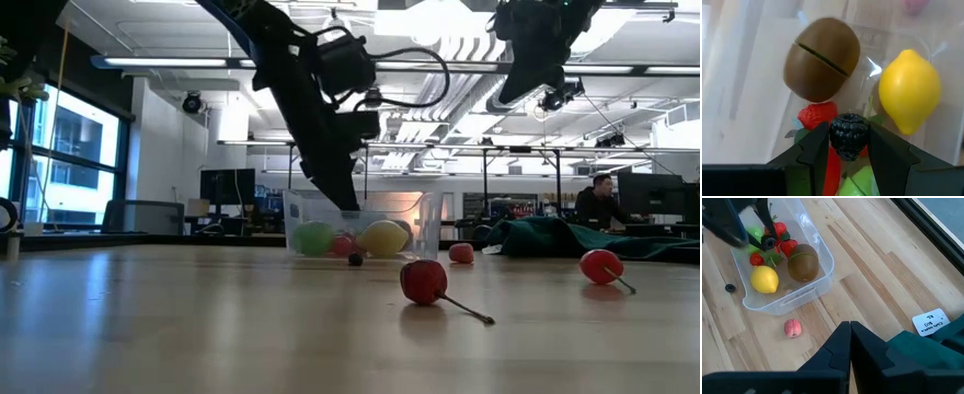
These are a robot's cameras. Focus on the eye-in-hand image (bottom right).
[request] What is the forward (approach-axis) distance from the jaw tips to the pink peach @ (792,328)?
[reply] 19.6 cm
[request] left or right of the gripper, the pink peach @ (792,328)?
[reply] left
